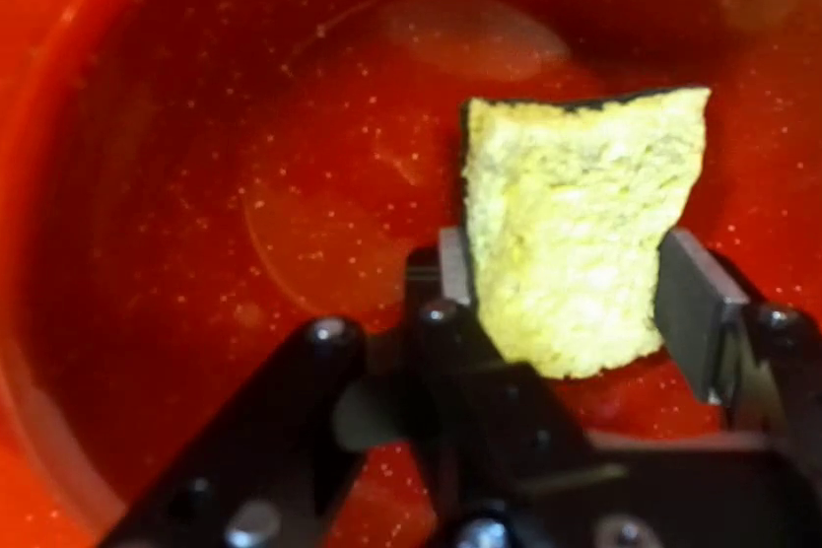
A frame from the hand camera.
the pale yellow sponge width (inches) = 2
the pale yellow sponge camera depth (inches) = 6
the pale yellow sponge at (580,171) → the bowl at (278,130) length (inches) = 3
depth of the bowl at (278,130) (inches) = 6
